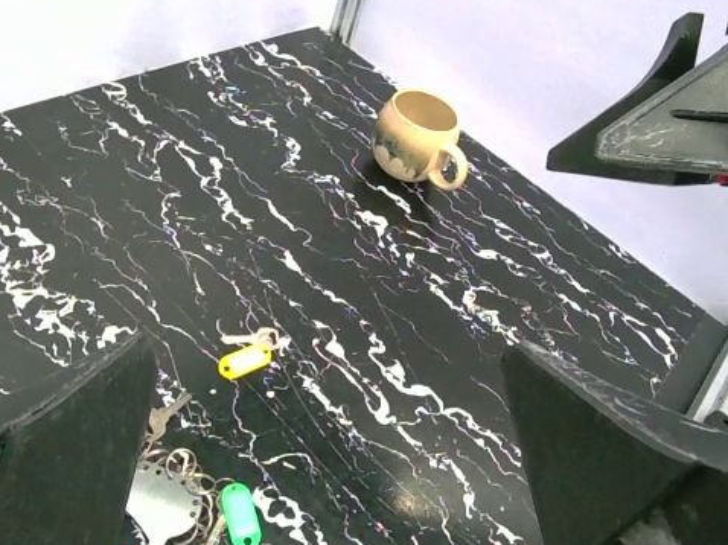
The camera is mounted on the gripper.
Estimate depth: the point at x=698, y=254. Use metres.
Roughly 0.785 metres from the viewpoint.

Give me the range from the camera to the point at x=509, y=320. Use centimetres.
64.8 centimetres or so.

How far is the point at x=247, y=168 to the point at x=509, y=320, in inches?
Around 13.5 inches.

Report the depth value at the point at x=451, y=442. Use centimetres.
53.1 centimetres.

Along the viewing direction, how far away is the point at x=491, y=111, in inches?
34.8 inches from the camera.

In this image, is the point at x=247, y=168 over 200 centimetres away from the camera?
No.

